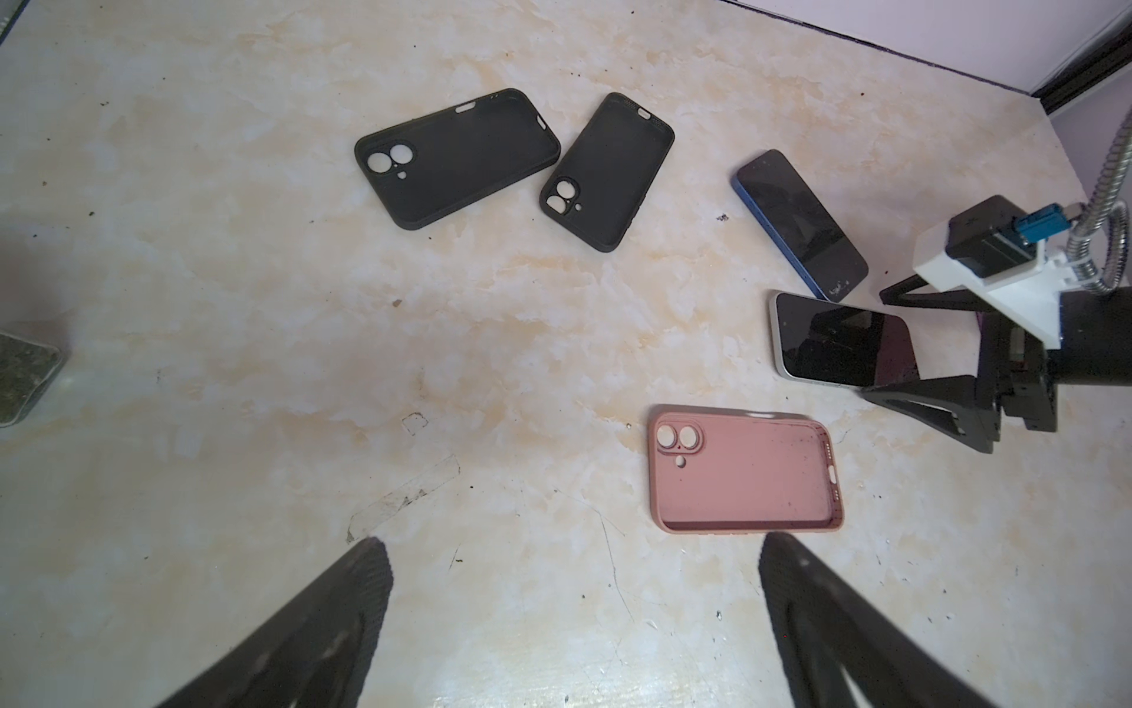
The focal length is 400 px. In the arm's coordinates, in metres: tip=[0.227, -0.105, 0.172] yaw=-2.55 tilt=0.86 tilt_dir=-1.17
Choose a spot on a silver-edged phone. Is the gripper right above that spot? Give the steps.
Silver-edged phone: at (839, 343)
Going straight down, the gripper lands at: (510, 529)
Error right in the picture ~ 0.272 m
Error up in the picture ~ 0.130 m
Picture right, in the arm's axes = (cos(yaw), sin(yaw)) = (cos(-2.55), sin(-2.55)) = (-0.830, -0.558)
Picture up, in the arm's axes = (-sin(yaw), cos(yaw)) = (0.558, -0.830)
Move = error right * picture right + error up * picture up = 0.272 * (-0.830, -0.558) + 0.130 * (0.558, -0.830) = (-0.153, -0.260) m
Goal = tip + move = (0.227, -0.105) + (-0.153, -0.260) = (0.074, -0.365) m
Distance to move = sqrt((-0.153)**2 + (-0.260)**2) = 0.302 m
Lined up (within 0.02 m)? 0.302 >= 0.02, so no
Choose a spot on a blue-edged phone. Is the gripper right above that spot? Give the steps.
Blue-edged phone: at (799, 223)
Going straight down, the gripper lands at: (510, 529)
Error right in the picture ~ 0.256 m
Error up in the picture ~ 0.240 m
Picture right, in the arm's axes = (cos(yaw), sin(yaw)) = (cos(-2.55), sin(-2.55)) = (-0.830, -0.558)
Picture up, in the arm's axes = (-sin(yaw), cos(yaw)) = (0.558, -0.830)
Move = error right * picture right + error up * picture up = 0.256 * (-0.830, -0.558) + 0.240 * (0.558, -0.830) = (-0.079, -0.342) m
Goal = tip + move = (0.227, -0.105) + (-0.079, -0.342) = (0.148, -0.447) m
Distance to move = sqrt((-0.079)**2 + (-0.342)**2) = 0.351 m
Lined up (within 0.02 m)? 0.351 >= 0.02, so no
